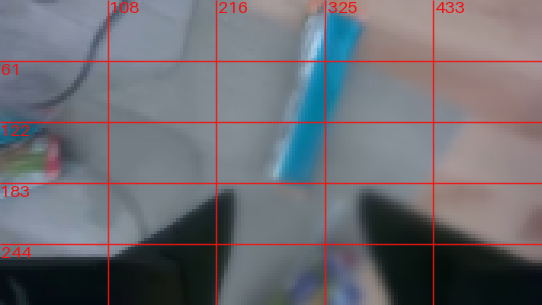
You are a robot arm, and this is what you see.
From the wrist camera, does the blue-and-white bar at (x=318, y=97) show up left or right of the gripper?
right

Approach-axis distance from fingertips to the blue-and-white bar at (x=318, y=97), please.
3.7 inches

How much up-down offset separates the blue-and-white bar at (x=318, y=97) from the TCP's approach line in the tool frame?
1.0 inches up

